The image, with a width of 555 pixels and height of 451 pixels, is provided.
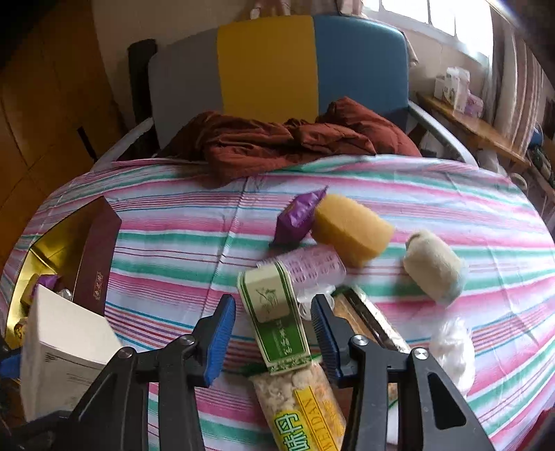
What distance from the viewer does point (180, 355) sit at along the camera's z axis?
0.066 m

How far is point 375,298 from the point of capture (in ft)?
0.575

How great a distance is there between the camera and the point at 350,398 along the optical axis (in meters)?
0.111

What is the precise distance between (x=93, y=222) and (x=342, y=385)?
0.293 metres

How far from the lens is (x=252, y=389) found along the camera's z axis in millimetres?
134

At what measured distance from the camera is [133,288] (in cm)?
19.8

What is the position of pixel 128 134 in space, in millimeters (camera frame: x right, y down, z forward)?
(-621, -463, 673)

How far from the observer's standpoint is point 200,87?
670 mm

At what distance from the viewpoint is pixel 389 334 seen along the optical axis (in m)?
0.125

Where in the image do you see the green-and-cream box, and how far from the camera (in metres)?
[278,319], 0.121 metres

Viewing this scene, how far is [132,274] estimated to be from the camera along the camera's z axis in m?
0.210

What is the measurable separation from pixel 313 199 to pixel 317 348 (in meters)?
0.129

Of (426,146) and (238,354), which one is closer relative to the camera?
(238,354)

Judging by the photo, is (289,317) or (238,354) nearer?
(289,317)

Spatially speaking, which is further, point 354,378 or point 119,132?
point 119,132

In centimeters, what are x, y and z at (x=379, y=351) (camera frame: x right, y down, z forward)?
(4.1, 4.1, 6.6)

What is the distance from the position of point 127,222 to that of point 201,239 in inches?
5.83
